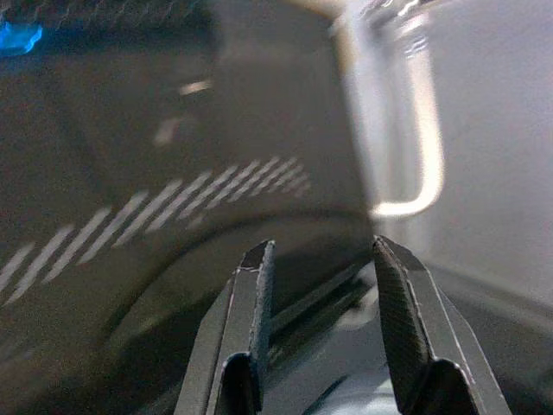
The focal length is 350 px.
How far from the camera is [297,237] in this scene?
298mm

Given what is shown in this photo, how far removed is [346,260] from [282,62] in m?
0.188

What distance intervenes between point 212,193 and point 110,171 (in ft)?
0.221

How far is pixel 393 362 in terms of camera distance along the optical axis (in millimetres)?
81

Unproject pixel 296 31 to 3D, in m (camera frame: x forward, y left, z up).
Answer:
(0.250, -0.012, 0.124)

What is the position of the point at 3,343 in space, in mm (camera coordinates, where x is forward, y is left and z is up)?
(182, 143, -71)

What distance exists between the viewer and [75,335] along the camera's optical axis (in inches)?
8.02

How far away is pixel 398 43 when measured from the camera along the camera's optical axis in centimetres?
50.9

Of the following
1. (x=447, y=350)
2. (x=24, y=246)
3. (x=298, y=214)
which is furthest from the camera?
(x=298, y=214)

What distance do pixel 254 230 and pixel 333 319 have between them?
0.115 m

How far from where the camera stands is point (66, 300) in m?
0.196

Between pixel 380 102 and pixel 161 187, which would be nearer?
pixel 161 187

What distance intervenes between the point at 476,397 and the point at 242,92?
211 millimetres

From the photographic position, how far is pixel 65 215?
184mm

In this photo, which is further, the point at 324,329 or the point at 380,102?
the point at 380,102

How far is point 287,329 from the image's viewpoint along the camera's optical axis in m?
0.296

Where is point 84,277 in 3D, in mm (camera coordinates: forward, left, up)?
(199, 111, -41)

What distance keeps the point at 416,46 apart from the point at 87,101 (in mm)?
458

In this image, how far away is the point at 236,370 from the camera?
68 millimetres

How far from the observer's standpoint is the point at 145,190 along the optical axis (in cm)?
20.8

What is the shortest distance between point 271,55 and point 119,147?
4.68 inches

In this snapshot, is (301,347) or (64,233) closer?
(64,233)

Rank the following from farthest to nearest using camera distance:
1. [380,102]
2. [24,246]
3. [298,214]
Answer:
[380,102]
[298,214]
[24,246]
